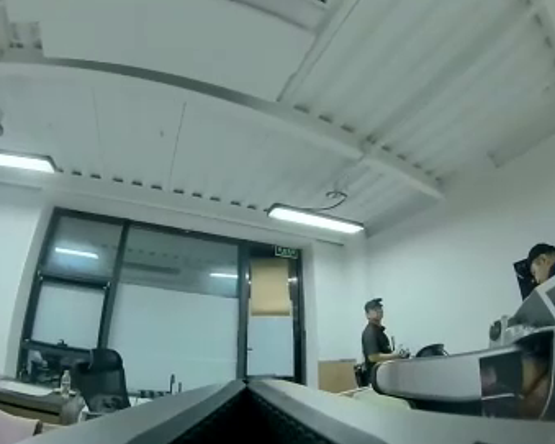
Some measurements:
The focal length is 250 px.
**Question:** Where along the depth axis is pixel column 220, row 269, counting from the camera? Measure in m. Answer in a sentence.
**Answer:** The depth of pixel column 220, row 269 is 3.5 m.

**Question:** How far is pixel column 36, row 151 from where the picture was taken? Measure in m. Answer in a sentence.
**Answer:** The estimated depth of pixel column 36, row 151 from the camera is 2.0 m.

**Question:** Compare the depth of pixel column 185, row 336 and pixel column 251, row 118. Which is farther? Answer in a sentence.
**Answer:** Of the pair pixel column 185, row 336 and pixel column 251, row 118, the one farther out is pixel column 185, row 336.

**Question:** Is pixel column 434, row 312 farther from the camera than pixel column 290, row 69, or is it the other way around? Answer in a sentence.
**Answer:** From the camera's viewpoint, the farther of pixel column 434, row 312 and pixel column 290, row 69 is pixel column 434, row 312.

